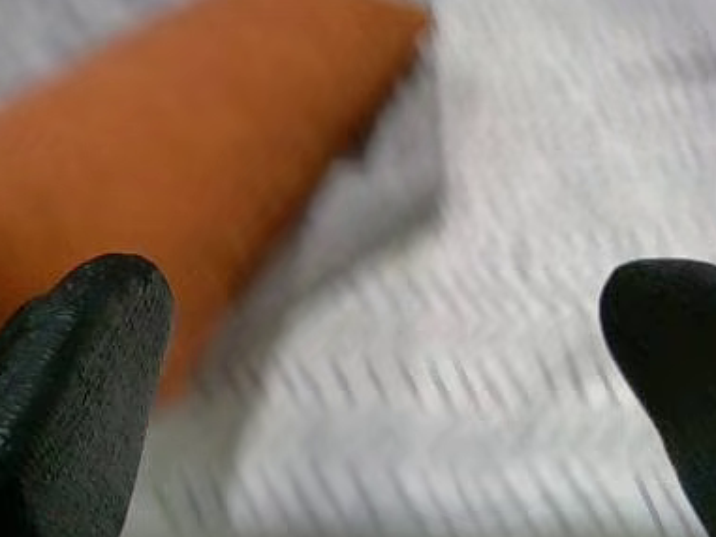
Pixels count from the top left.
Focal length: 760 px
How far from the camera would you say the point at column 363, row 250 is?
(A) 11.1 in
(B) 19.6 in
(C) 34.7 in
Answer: (B) 19.6 in
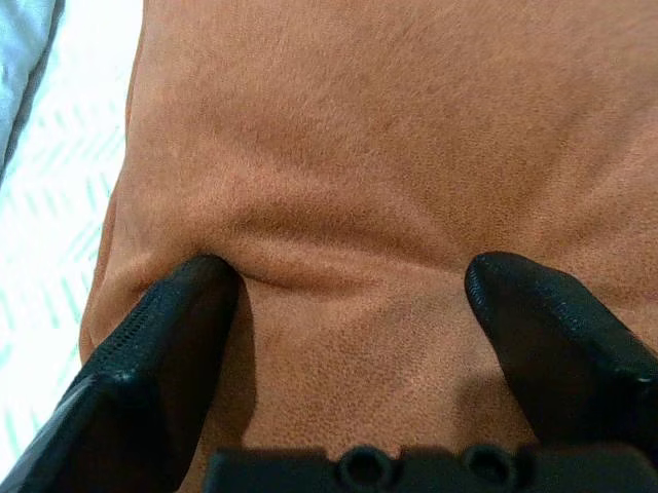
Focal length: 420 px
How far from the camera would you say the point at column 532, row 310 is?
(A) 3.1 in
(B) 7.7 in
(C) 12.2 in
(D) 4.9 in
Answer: (A) 3.1 in
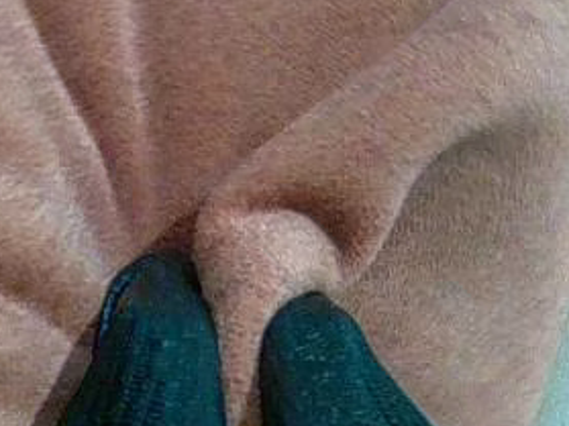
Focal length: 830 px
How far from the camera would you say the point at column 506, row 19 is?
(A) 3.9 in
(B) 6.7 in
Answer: (A) 3.9 in
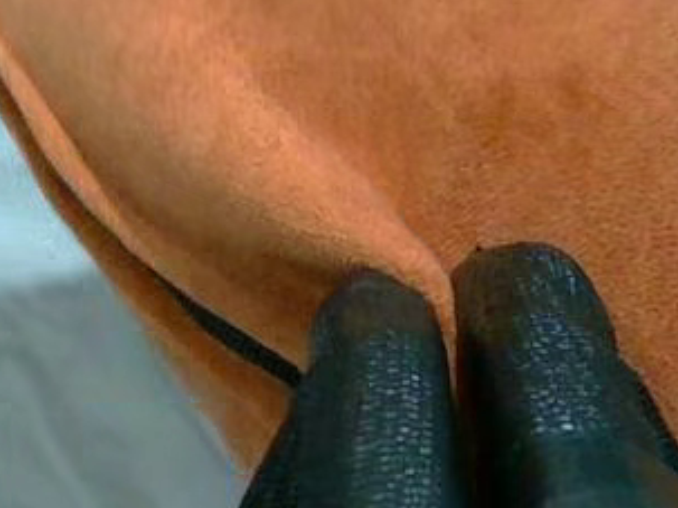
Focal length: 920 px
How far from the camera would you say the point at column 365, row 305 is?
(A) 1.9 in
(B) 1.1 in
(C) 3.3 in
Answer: (C) 3.3 in
